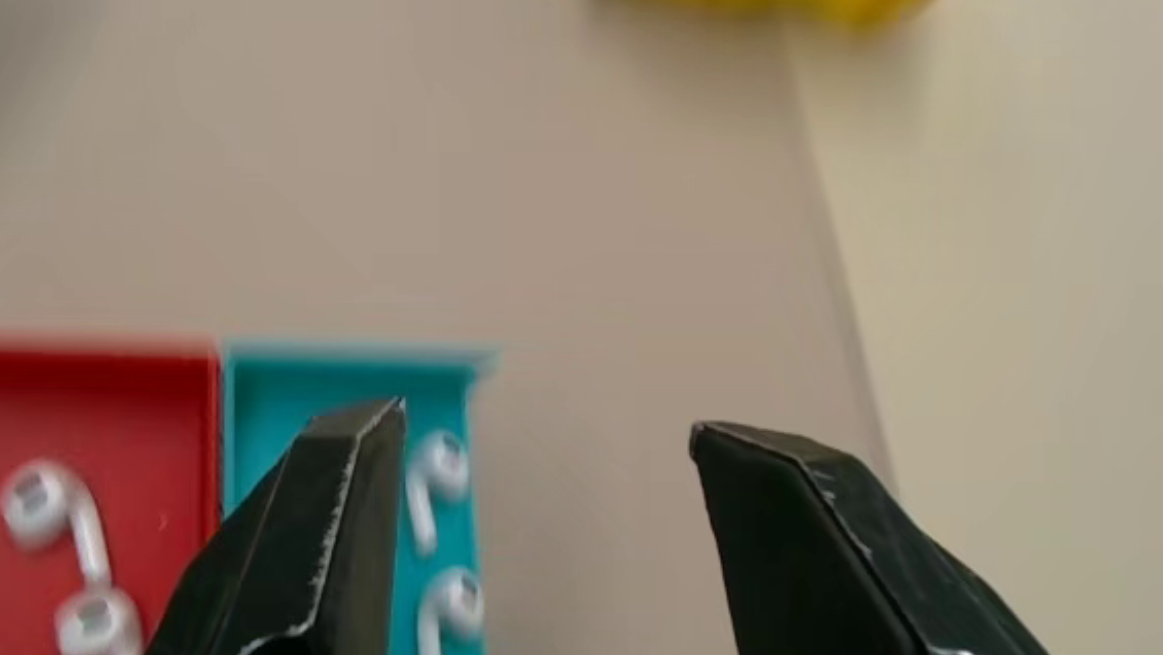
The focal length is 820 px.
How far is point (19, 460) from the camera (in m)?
0.19
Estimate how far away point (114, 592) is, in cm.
18.3
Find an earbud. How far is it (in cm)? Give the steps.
Pixel: (451, 608)
Edge pixels: (418, 632), (480, 632)
Span in pixels = 480 - 418 = 62 px
Real span ~ 1.6 cm
Depth = focal length * real span / span in pixels = 820 * 1.6 / 62 = 21.2 cm
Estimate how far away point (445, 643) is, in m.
0.21
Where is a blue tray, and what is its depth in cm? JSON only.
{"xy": [264, 419], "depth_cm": 20.1}
